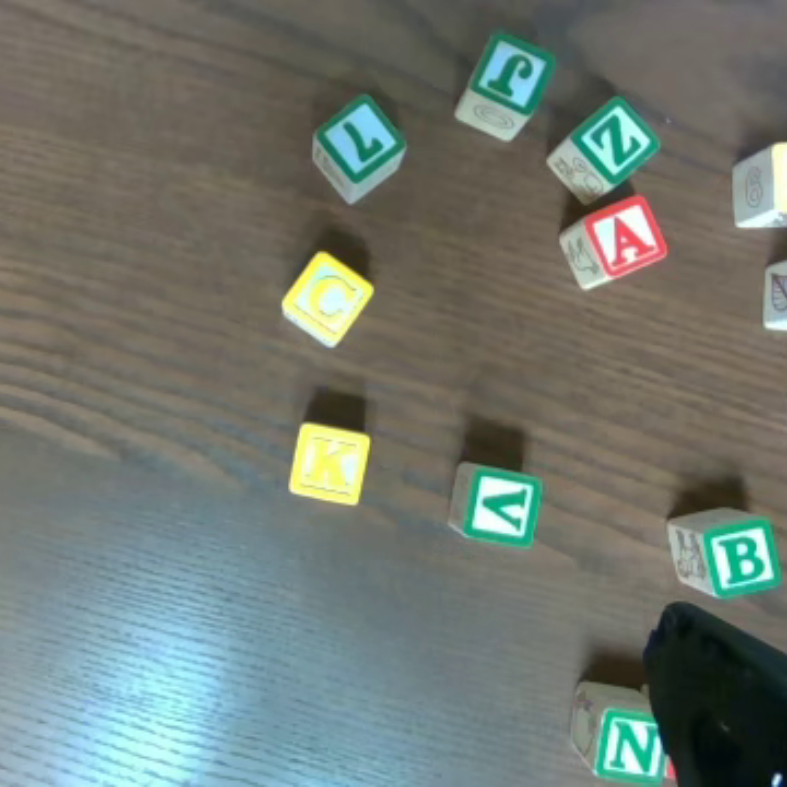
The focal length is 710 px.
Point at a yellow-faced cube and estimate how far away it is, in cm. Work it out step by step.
Position in the image: (329, 296)
Endpoints: (306, 329), (349, 268)
Size in pixels = sqrt((349 - 306)**2 + (329 - 268)**2) = 75 px
Physical size ~ 3.2 cm
Depth = focal length * physical size / size in pixels = 710 * 3.2 / 75 = 30.3 cm
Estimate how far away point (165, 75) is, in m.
0.34
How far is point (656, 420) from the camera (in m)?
0.33
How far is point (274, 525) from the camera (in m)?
0.33
